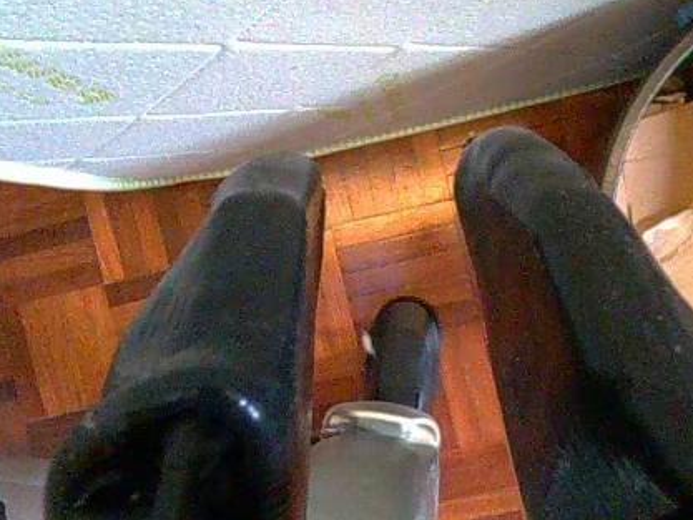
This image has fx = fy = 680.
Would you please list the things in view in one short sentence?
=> I can see two black gripper fingers, a black and silver object between them, a pale quilted item, a wooden parquet floor, and part of a curved rim at the right with something beige beside it.
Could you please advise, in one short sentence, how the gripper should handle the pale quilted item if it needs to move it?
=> Please grip its edge gently and lift it slowly, so the fabric doesn't snag or tear.
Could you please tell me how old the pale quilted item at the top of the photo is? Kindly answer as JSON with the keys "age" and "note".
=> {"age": null, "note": "I can't tell the age of the quilted item from a photo."}
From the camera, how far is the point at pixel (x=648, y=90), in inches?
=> 13.0 inches
